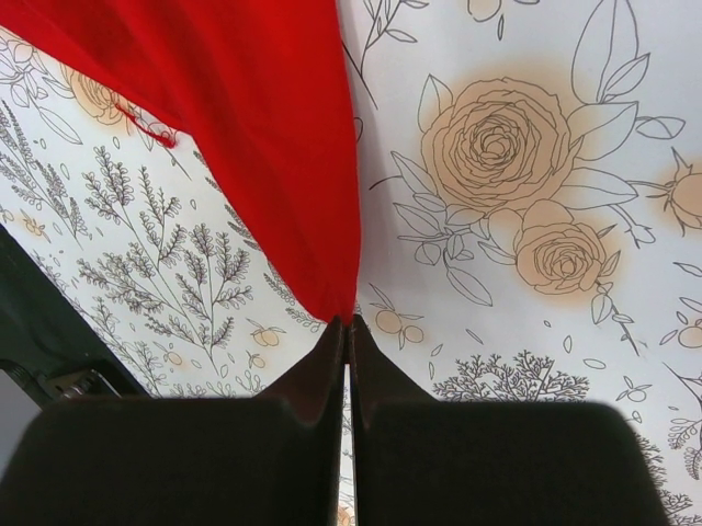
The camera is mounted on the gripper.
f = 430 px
Tell which is farther away: pixel <654, 233> or pixel <169, 178>. Pixel <169, 178>.
Distance from pixel <654, 233> to pixel <17, 158>? Spell it out. Two hundred forty-nine millimetres.
Which object, pixel <614, 76> or pixel <17, 158>, has more distance to the camera? Pixel <17, 158>.
How do pixel <400, 215> and pixel <58, 163> compare, which is closer to the camera? Pixel <400, 215>.
I'd like the distance from the camera to pixel <514, 263>. Spell it out. One hundred forty-one millimetres.
Distance from pixel <514, 263> to pixel <169, 178>? Spell it out. One hundred thirty-two millimetres.
